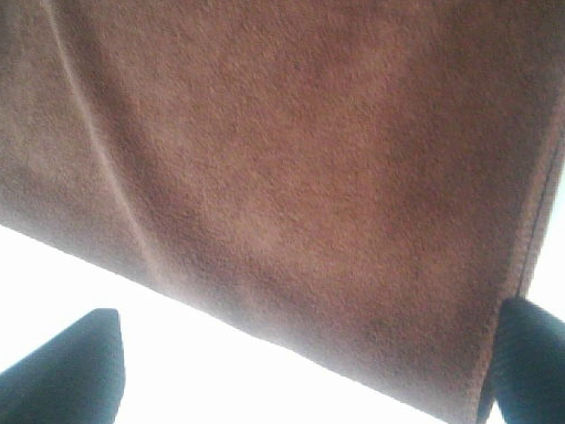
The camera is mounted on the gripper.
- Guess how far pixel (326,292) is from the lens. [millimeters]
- roughly 217mm
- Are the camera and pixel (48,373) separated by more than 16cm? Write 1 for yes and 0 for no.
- 0
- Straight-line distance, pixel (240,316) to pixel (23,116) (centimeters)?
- roughly 14.7cm
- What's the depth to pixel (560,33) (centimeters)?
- roughly 16.2cm
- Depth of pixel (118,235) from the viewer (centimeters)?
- roughly 26.6cm
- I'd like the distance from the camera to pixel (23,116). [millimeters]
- roughly 278mm
